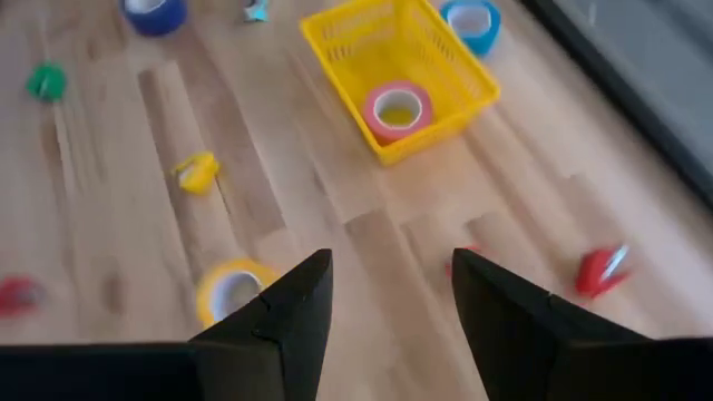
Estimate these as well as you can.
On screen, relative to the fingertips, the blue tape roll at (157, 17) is higher.
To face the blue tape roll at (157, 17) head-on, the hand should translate 0.228 m left and 0.105 m up.
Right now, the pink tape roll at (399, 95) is 0.249 m from the gripper tips.
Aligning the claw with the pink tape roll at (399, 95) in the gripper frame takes 0.023 m right and 0.030 m up.
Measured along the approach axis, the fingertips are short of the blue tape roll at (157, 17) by 0.328 m.
